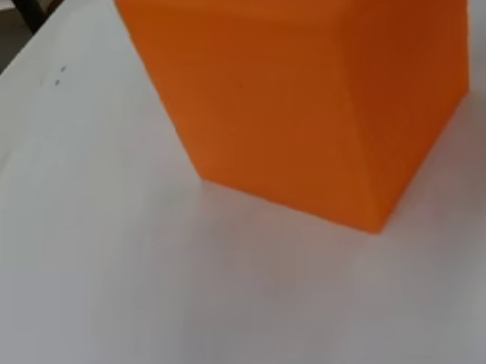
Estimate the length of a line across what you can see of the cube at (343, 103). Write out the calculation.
Actual size ≈ 6.8 cm
Opposite edges: (164, 103), (458, 103)
Size in pixels = 458 - 164 = 294 px
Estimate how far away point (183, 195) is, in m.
0.145
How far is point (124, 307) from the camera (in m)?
0.127
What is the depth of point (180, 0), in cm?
10.4
